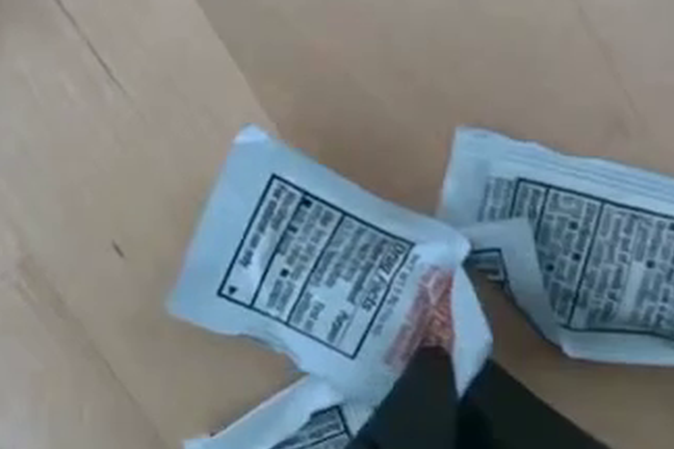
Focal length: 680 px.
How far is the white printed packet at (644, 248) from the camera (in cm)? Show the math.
Physical span ≈ 2.7 cm
Endpoints: (613, 361), (665, 177)
Span in pixels = sqrt((665 - 613)^2 + (361 - 177)^2) = 191 px
Distance = focal length * physical span / span in pixels = 680 * 2.7 / 191 = 9.6 cm
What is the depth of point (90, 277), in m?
0.11
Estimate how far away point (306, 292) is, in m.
0.10
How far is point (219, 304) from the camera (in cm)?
10.4
